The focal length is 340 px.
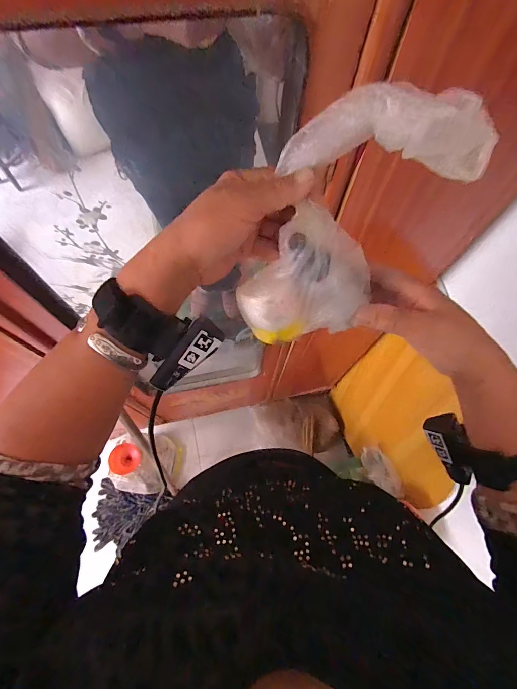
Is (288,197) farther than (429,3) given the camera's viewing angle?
No

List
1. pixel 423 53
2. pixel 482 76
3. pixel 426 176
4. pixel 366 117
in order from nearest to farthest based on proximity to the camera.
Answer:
pixel 366 117 < pixel 423 53 < pixel 482 76 < pixel 426 176

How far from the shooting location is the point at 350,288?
28.6 cm

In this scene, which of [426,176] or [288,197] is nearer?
[288,197]

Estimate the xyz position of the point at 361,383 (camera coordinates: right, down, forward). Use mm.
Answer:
(442, 166, 1447)

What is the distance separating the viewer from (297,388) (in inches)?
66.60

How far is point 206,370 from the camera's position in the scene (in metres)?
1.226

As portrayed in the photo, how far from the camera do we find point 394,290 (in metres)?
0.301

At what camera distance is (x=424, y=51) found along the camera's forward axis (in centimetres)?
31.5

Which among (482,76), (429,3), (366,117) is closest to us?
(366,117)

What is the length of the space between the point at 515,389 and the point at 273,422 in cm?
148.1

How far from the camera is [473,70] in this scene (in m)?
0.342

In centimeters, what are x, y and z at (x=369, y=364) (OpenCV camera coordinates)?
(44.2, 7.9, 133.5)

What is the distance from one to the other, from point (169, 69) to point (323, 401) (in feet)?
4.636

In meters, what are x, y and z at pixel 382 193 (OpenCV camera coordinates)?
(0.175, -0.214, 0.476)

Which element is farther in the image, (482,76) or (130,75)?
(130,75)

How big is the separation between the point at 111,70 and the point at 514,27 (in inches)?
26.05

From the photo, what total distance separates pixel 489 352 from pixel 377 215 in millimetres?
309

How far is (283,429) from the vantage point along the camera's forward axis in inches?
67.19

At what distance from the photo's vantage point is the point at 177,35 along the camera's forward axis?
1.267 ft

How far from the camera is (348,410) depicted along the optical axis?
1.592 meters

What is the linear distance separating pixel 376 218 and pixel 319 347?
1164 mm

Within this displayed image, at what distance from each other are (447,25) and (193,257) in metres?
0.314
